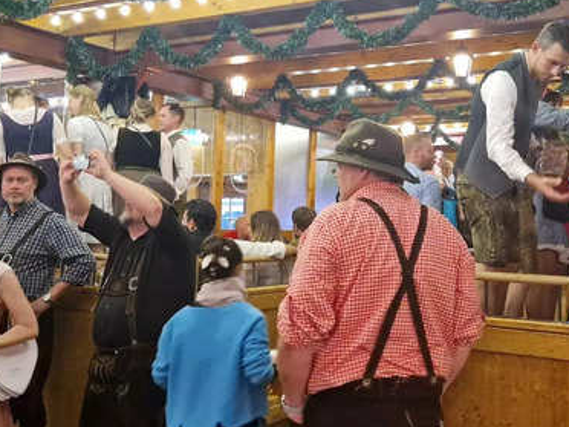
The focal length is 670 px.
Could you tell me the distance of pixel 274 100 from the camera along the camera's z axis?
429 inches

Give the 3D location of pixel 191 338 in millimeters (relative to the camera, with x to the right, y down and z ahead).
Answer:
(-342, 472, 2648)

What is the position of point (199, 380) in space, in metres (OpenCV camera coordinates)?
(-0.31, 0.62, 2.61)

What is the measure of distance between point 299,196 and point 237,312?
1108 centimetres

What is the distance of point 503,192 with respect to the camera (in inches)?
113

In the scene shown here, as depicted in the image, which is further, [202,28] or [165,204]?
[202,28]

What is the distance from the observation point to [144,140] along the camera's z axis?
488 cm

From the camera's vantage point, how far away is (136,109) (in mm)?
4983

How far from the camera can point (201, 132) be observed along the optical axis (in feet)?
38.3

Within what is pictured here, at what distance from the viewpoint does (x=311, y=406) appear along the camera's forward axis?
2.01 m

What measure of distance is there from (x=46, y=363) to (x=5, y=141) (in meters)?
1.71

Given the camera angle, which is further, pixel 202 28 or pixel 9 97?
pixel 202 28

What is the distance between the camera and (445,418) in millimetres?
2995

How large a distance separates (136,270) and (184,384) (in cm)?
77

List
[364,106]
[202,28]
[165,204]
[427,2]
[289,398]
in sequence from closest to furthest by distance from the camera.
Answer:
[289,398]
[165,204]
[427,2]
[202,28]
[364,106]

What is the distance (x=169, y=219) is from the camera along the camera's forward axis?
3100 millimetres

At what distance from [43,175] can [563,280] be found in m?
2.78

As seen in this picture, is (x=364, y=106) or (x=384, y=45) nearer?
(x=384, y=45)

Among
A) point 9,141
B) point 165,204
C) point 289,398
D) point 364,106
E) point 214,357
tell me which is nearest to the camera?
point 289,398

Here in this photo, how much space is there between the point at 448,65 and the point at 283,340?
7.32 m

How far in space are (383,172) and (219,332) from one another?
0.96 m

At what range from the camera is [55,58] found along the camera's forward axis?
27.9 feet

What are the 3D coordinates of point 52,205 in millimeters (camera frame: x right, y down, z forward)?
(-1662, -66, 5134)
